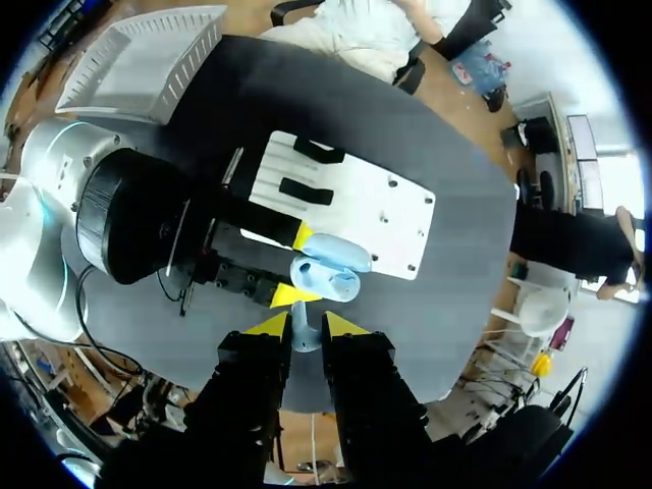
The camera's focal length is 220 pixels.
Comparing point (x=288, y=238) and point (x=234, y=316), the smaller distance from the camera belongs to point (x=288, y=238).
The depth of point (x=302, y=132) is 30 centimetres.
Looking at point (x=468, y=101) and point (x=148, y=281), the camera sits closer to point (x=148, y=281).
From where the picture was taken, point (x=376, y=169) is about 32 centimetres away.
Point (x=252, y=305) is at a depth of 30 centimetres.
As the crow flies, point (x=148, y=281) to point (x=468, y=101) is 225 centimetres.
